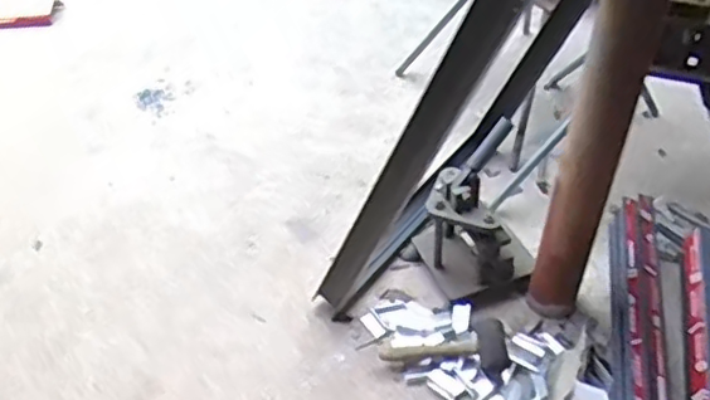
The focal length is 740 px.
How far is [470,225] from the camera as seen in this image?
1.620 metres

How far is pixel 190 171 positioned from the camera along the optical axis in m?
2.140

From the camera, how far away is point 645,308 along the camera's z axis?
61.60 inches

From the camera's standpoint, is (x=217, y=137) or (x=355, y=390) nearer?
(x=355, y=390)

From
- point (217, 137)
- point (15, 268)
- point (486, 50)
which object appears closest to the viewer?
point (486, 50)

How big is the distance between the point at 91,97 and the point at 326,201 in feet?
3.009

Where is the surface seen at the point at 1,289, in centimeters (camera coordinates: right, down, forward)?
(-86.4, 22.0, 180.5)

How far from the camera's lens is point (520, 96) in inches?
82.83

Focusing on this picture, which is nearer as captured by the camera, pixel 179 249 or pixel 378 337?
pixel 378 337

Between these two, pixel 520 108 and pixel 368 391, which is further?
pixel 520 108

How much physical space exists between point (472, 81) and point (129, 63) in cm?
175.3

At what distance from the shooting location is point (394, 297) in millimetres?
1759

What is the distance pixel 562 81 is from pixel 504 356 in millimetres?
1220

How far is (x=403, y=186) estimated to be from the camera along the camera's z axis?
1386 mm

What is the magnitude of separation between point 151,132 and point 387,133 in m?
0.722

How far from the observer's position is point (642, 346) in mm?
1505

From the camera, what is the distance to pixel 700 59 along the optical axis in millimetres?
1791

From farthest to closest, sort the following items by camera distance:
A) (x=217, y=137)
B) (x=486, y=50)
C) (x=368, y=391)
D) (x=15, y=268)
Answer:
(x=217, y=137) → (x=15, y=268) → (x=368, y=391) → (x=486, y=50)

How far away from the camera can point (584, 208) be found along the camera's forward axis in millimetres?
1481

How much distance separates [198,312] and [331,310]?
1.055 feet

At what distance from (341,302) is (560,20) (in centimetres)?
93.2

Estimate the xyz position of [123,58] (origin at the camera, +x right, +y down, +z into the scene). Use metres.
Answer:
(-0.812, -0.498, 2.592)

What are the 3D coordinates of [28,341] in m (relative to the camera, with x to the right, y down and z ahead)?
(-0.752, 0.326, 1.698)
